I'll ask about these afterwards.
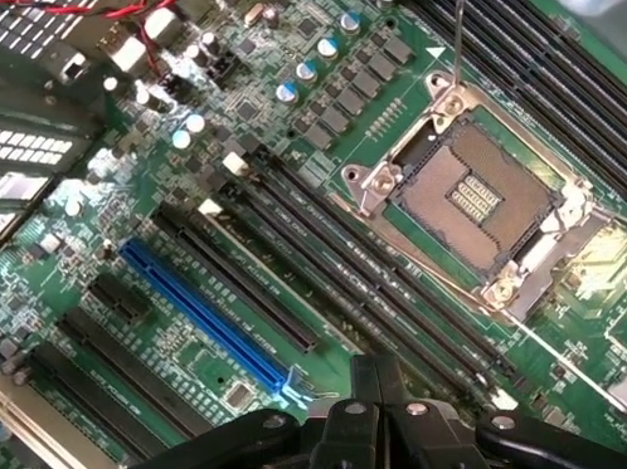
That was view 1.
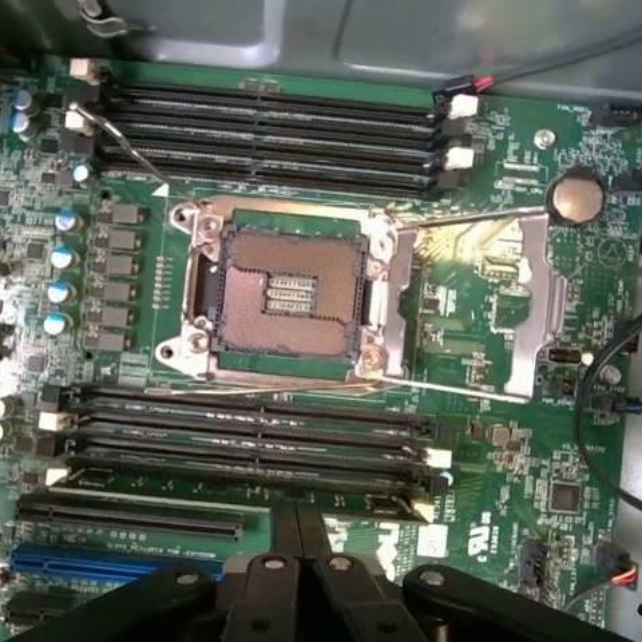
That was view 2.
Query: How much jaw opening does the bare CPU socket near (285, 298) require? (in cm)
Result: 5.8
